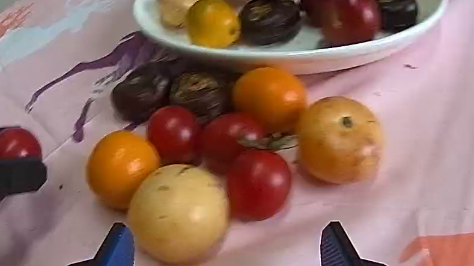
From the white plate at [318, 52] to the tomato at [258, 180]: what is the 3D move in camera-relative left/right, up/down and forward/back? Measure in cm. left 3.5 cm; down 6.3 cm; back 3.6 cm
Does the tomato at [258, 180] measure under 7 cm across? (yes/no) yes
